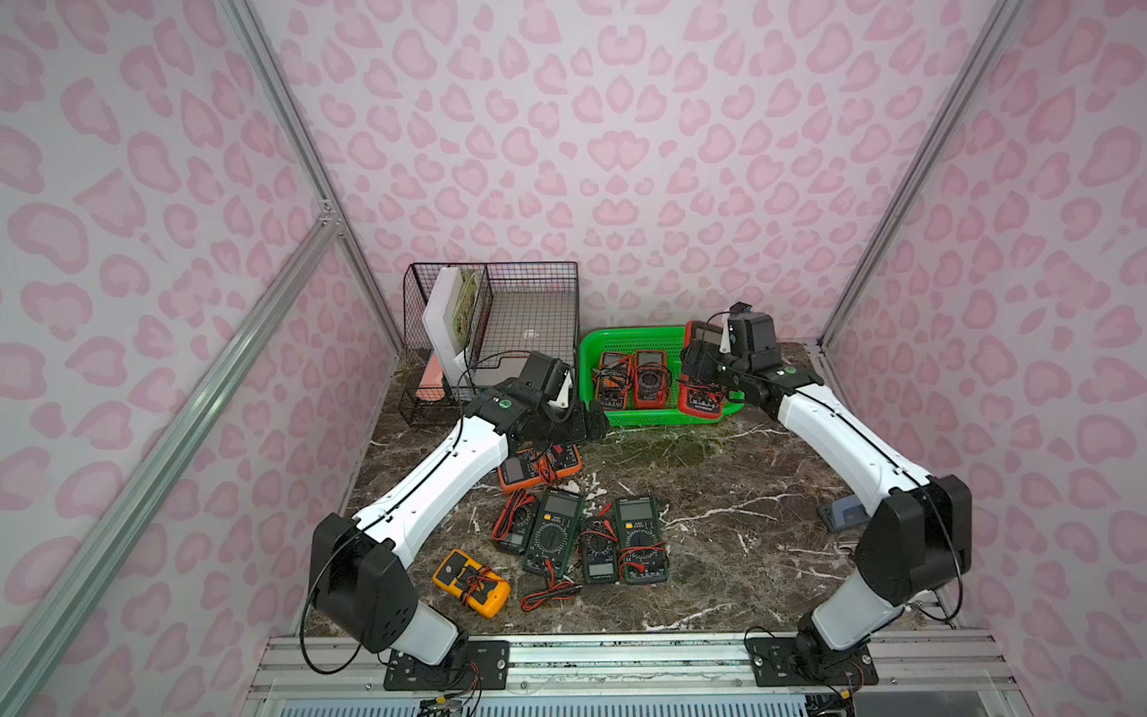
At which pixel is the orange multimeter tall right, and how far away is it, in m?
(613, 373), 1.098 m
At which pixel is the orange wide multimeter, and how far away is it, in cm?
(527, 468), 94.5 cm
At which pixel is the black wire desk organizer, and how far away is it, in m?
(466, 328), 1.000 m
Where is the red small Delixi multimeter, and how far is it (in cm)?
(652, 377), 108.1 cm
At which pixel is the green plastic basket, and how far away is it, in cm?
(592, 342), 114.0 cm
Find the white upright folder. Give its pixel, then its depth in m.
(450, 316), 0.965 m
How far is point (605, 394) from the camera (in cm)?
107.5
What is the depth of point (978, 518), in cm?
80.2
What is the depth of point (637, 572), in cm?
81.5
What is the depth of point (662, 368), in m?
1.097
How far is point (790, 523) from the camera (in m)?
0.908
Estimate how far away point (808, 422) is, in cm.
56.8
